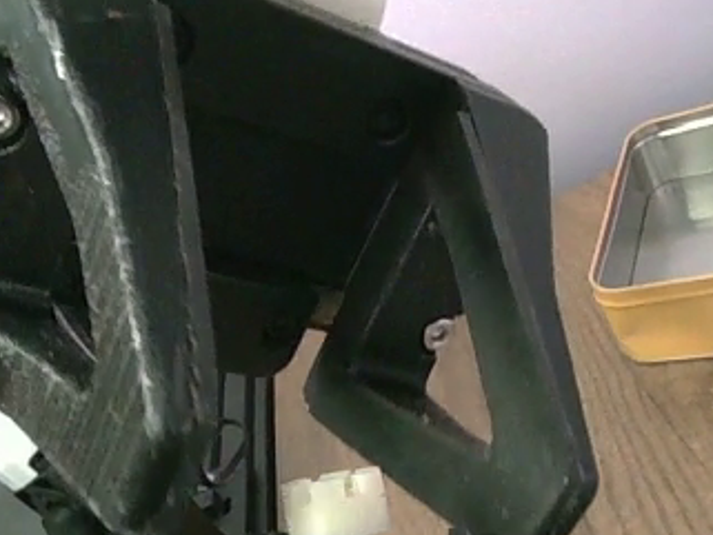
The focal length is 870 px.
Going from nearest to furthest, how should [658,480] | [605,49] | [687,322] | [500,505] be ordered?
[500,505]
[658,480]
[687,322]
[605,49]

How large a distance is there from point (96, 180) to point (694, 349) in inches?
17.93

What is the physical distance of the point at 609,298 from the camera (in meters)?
0.48

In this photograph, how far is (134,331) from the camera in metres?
0.08

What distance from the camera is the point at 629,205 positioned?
0.58 meters

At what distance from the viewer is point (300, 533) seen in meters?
0.09

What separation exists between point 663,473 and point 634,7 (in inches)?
16.39

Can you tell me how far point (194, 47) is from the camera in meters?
0.13

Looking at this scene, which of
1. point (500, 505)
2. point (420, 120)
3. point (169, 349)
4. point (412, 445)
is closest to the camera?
point (169, 349)

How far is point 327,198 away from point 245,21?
37mm

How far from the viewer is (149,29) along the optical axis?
0.11m

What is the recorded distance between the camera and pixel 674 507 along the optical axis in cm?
42.2

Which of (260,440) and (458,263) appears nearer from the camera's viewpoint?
(458,263)

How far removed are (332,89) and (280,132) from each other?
0.01 metres

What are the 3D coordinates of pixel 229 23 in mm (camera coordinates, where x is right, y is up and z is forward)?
(-19, 37, 131)

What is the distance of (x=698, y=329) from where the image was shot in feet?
1.56

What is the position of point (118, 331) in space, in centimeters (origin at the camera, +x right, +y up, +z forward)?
(-2.3, -0.6, 8.3)

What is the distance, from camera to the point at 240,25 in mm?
132

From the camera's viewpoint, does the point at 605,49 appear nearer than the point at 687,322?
No

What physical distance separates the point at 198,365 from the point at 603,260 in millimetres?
471

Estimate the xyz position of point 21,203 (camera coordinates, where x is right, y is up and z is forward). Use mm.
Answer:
(-47, 9, 120)

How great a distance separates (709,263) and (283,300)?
0.46 m

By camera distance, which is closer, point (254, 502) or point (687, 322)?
point (687, 322)
